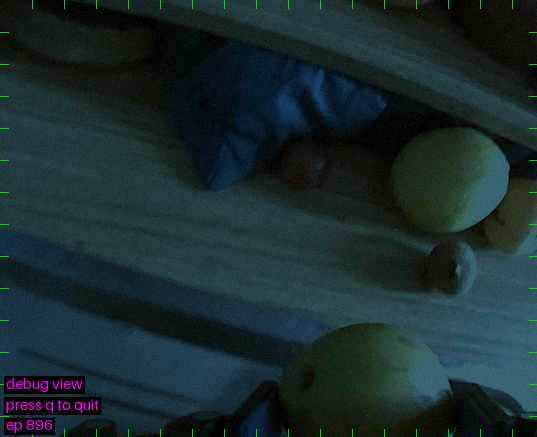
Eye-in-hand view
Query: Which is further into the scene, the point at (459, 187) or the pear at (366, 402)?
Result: the point at (459, 187)
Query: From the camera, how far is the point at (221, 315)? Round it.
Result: 20 centimeters
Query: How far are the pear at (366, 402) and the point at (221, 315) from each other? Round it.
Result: 10 centimeters
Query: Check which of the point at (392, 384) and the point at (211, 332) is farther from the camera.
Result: the point at (211, 332)
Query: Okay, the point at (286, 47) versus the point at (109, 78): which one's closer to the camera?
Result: the point at (286, 47)
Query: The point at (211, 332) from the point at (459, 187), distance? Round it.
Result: 13 centimeters
